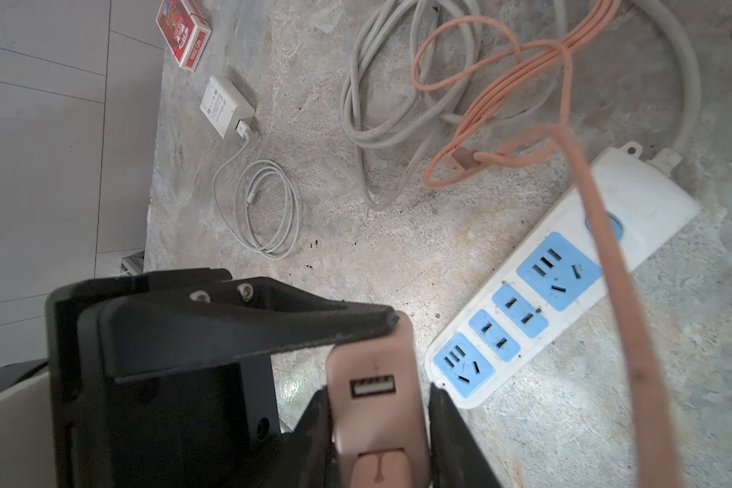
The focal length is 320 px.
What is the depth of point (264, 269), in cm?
38.7
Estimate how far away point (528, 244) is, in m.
0.20
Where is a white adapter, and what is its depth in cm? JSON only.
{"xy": [228, 110], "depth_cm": 36.3}
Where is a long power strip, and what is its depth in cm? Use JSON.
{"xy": [548, 285], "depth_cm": 19.9}
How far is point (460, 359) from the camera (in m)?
0.23
